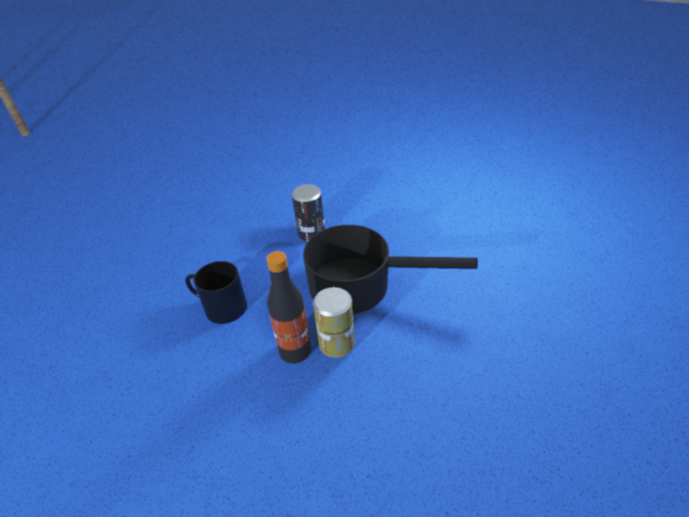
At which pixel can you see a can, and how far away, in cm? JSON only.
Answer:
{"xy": [307, 210], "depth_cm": 105.8}

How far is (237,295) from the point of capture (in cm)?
92.9

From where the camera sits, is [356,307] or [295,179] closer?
[356,307]

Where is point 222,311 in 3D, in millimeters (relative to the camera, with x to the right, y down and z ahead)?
(-235, 102, 928)

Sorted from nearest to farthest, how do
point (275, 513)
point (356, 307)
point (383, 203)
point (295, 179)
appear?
point (275, 513) → point (356, 307) → point (383, 203) → point (295, 179)

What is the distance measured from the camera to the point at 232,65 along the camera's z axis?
2009 millimetres

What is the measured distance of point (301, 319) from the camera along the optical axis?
0.812 meters

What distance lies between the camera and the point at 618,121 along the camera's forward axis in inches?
57.84

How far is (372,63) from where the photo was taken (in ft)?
6.346

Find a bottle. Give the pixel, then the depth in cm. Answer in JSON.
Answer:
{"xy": [287, 312], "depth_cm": 78.0}

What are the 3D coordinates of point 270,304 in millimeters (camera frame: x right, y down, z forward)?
(-121, 75, 785)

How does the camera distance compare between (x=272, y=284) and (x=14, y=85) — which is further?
(x=14, y=85)

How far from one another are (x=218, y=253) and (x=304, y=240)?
0.200 m

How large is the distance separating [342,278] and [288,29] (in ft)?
5.733

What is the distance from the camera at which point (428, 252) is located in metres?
1.075

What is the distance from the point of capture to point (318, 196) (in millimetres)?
1052

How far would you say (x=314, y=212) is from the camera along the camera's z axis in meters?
1.067

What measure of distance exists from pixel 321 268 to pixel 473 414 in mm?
439

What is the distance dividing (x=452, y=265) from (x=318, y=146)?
0.728 m
